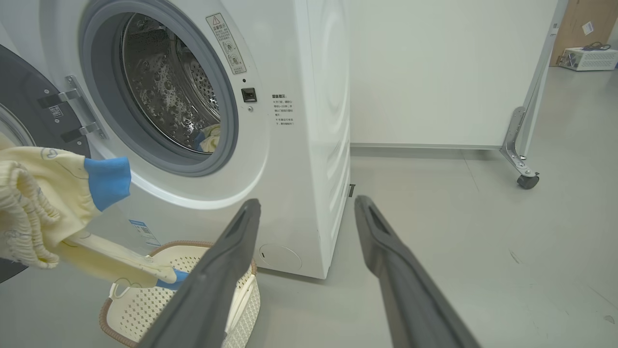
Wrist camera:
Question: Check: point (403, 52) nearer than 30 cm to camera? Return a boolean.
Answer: False

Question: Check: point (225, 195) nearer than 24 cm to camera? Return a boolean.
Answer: False

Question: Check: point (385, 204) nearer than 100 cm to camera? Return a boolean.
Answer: True

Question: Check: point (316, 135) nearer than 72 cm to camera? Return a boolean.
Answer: True

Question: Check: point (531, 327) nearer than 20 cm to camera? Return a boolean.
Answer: False

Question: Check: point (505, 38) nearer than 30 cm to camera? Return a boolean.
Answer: False

